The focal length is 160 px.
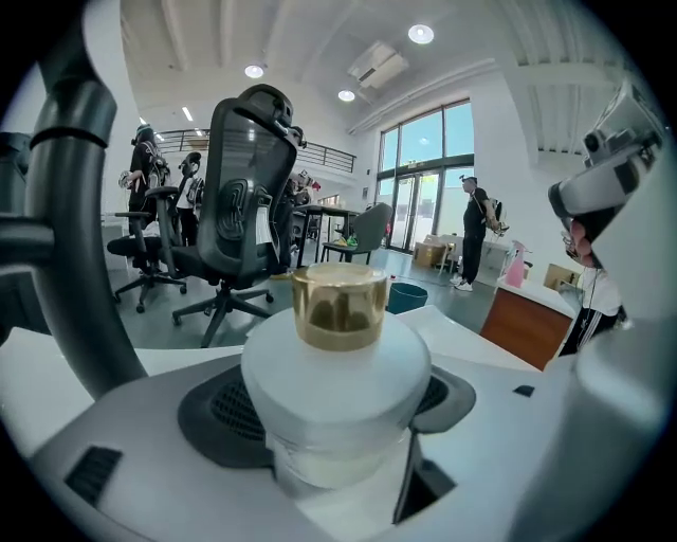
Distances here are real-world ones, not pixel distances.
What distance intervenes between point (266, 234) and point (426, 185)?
4410 mm

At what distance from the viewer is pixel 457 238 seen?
2.452m

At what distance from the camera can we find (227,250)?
1.758 feet

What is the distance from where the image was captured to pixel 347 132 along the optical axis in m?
4.666

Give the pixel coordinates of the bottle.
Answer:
[336, 392]

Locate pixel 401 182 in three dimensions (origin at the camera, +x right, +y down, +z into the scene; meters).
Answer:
(1.897, -2.576, 4.074)

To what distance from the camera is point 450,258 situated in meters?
2.776

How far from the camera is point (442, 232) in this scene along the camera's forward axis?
3.360 metres

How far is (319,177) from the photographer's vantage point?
489.1 cm

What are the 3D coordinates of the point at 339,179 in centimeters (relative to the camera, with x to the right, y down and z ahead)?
(11.1, -324.9, 515.8)

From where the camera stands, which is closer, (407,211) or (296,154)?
(296,154)

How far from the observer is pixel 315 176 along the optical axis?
4830 millimetres

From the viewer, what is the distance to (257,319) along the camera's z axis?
0.879 meters

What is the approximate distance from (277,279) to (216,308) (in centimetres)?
82.2

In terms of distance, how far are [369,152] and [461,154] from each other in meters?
2.924

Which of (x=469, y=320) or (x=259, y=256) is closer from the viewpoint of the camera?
(x=259, y=256)

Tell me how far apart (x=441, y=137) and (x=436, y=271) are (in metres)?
3.415
